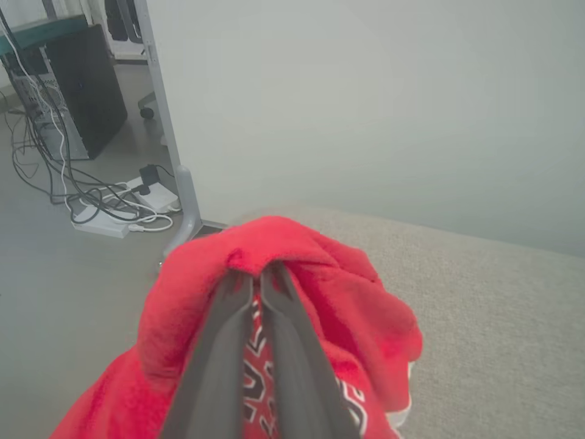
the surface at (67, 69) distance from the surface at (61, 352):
35.8 in.
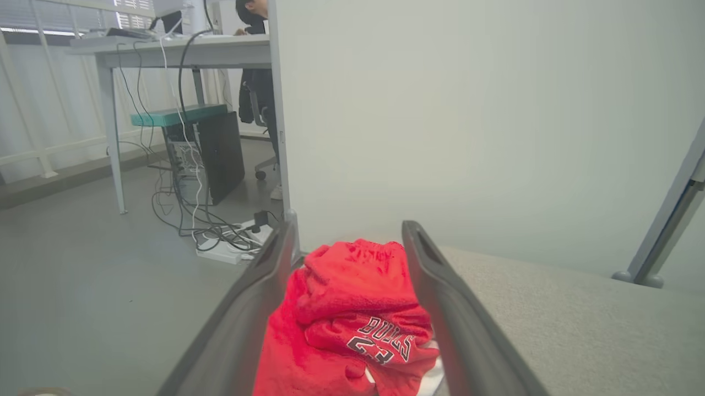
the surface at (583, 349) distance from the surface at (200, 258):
43.1 in.
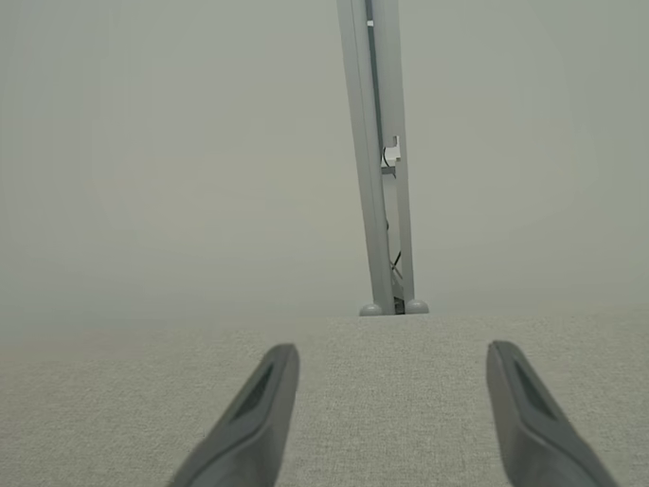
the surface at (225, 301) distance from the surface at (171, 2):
16.8 in.
